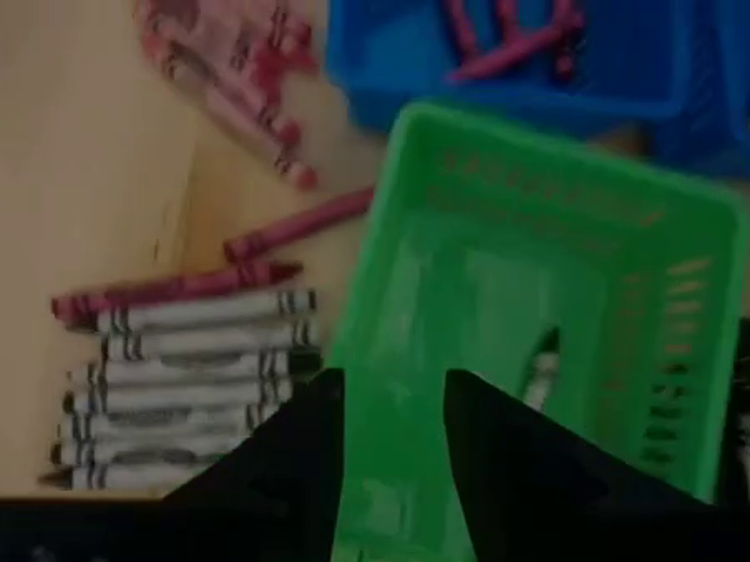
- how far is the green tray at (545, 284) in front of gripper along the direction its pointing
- Around 0.10 m.
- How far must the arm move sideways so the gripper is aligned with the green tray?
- 0.07 m right.
